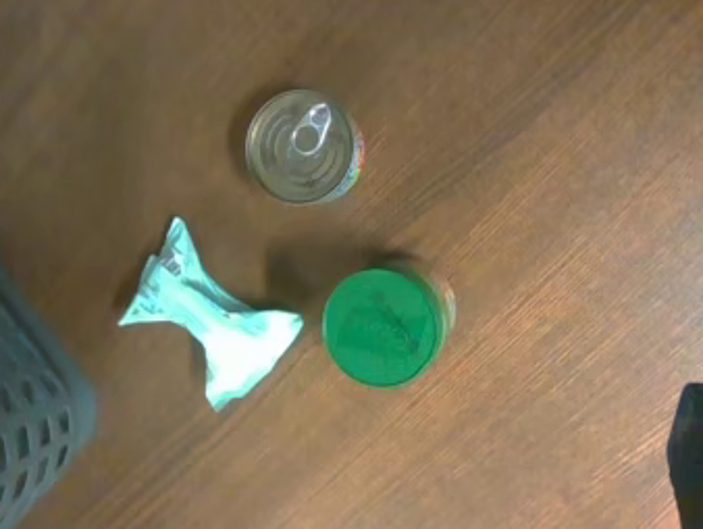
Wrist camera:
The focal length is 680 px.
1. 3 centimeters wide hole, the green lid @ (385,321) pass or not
no
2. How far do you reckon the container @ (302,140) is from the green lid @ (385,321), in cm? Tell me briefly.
The segment joining the container @ (302,140) and the green lid @ (385,321) has a length of 13.6 centimeters.
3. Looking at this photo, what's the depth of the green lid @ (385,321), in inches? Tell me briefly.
The distance between the lens and the green lid @ (385,321) is 14.7 inches.
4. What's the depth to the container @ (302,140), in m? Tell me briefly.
The estimated depth of the container @ (302,140) from the camera is 0.447 meters.
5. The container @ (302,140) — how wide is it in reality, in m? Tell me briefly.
The estimated width of the container @ (302,140) is 0.080 meters.
